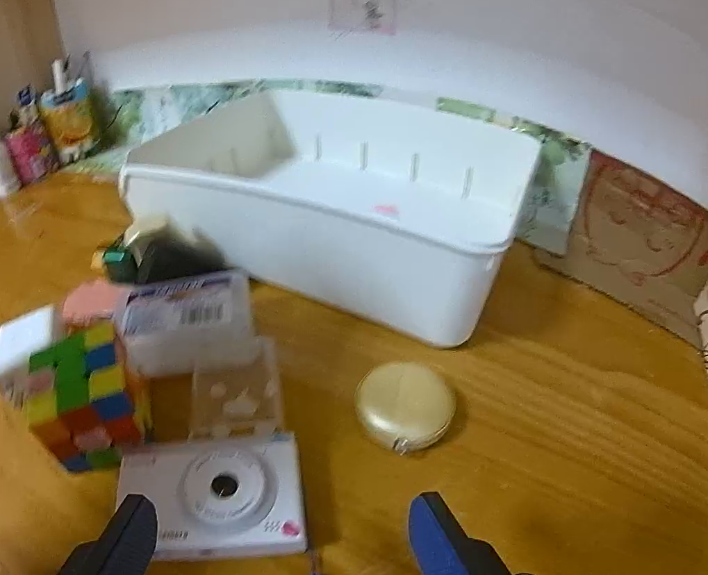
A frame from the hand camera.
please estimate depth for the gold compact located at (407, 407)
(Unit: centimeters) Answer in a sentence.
Relative to the camera, the gold compact located at (407, 407) sits at a depth of 21.7 centimeters.
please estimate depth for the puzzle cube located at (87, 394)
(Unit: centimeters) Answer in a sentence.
Relative to the camera, the puzzle cube located at (87, 394) sits at a depth of 16.5 centimeters.
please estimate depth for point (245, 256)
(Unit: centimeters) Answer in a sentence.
Relative to the camera, point (245, 256) sits at a depth of 30.3 centimeters.
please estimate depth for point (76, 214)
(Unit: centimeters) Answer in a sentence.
Relative to the camera, point (76, 214) sits at a depth of 43.4 centimeters.
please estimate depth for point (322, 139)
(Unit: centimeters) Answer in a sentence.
Relative to the camera, point (322, 139) sits at a depth of 48.4 centimeters.
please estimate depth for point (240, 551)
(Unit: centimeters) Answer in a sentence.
Relative to the camera, point (240, 551) sits at a depth of 15.2 centimeters.
